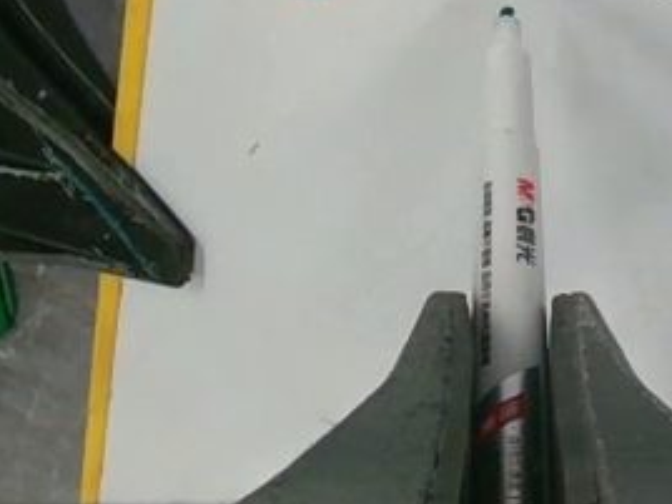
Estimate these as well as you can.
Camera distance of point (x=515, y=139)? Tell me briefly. Point (x=515, y=139) is at a depth of 6.2 in.
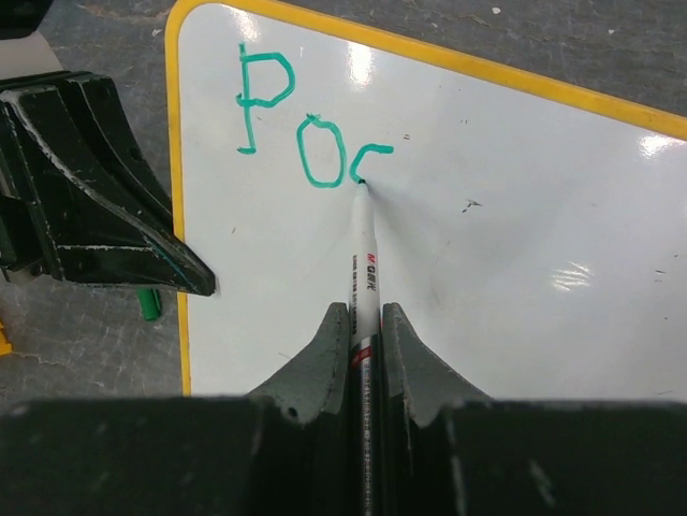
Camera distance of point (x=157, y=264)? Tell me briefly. Point (x=157, y=264) is at a depth of 9.9 in.
